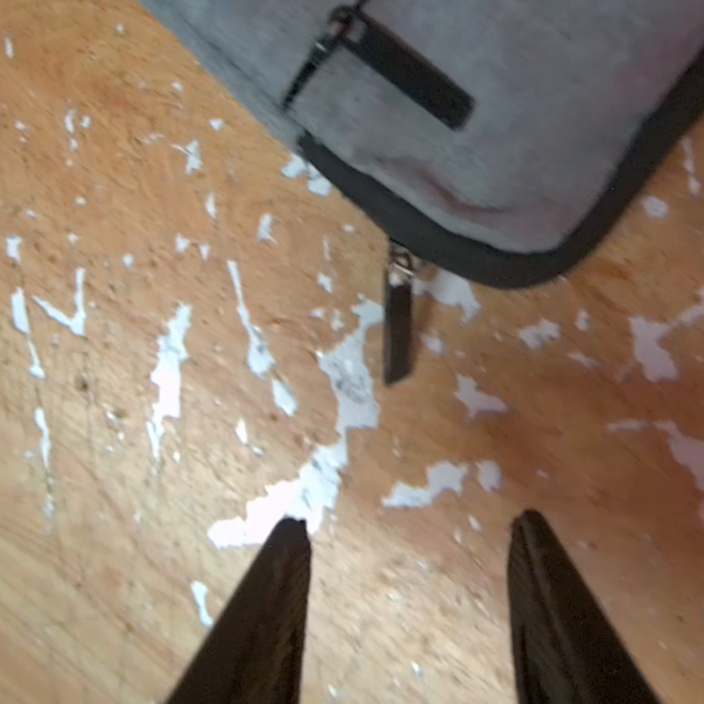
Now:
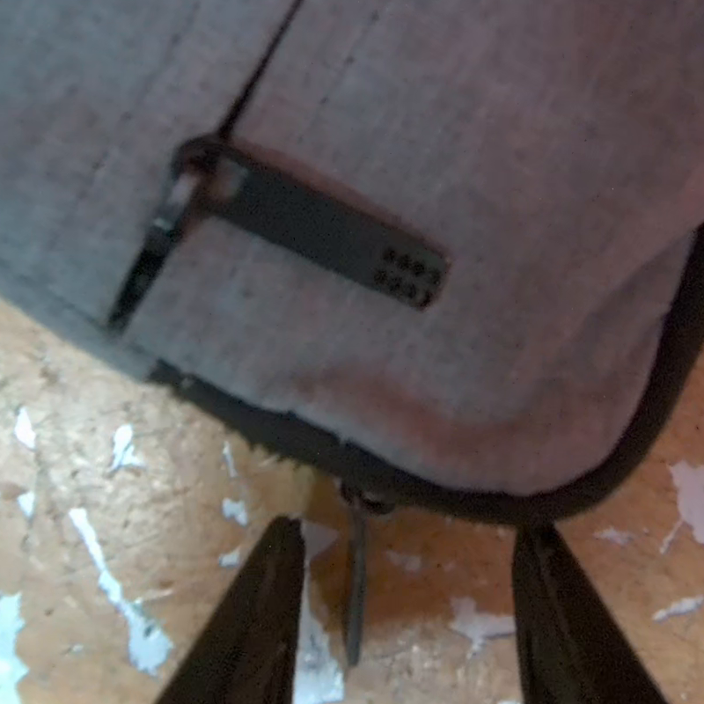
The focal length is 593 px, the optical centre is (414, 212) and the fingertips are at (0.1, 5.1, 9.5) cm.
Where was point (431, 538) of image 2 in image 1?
[448, 329]
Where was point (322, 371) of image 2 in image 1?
[391, 157]
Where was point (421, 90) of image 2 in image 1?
[467, 0]
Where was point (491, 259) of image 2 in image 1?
[499, 106]
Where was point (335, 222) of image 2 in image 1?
[411, 66]
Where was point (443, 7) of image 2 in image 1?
out of view
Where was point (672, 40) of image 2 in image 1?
out of view
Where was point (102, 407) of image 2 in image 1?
[256, 200]
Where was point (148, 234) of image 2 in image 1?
[312, 51]
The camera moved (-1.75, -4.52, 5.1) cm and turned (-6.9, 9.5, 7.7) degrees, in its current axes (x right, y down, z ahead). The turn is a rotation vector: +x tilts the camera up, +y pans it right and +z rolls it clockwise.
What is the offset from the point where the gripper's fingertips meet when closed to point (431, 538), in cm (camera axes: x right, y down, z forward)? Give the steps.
Same point in image 1: (448, 329)
Lens distortion: small
Corrected for the turn = (448, 329) rotated by (6.9, -9.5, -7.7) degrees = (360, 257)
Shift in y = 257 - 538 = -281 px
Pixels from centre = 257 - 212 = 45 px
Depth = (focal length * move down - pixels from centre * move ahead) / shift = (593 * (-4.52) - 45 * 5.1) / (-281) = (-2680.36 - 229.5) / (-281) = -2909.86 / (-281) = 10.4 cm
Right of the camera: about 0.3 cm
Down from the camera: about 5.3 cm
From the fingertips = (right, down, depth) - fingertips = (0.3, 5.3, 10.4) - (0.1, 5.1, 9.5) = (0.2, 0.2, 0.9) cm
If I closed now, would that point be between the fingertips? maybe
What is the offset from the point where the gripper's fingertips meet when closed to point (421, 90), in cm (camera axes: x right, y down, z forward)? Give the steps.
Same point in image 1: (467, 0)
Lens distortion: small, but non-square pixels can throw off triangulation
Depth by eye: about 8.0 cm
Right of the camera: about 0.1 cm
Down from the camera: about -1.5 cm
From the fingertips = (right, down, depth) - fingertips = (0.1, -1.5, 8.0) - (0.1, 5.1, 9.5) = (0.0, -6.6, -1.5) cm
If I closed now, would that point be between the fingertips? no
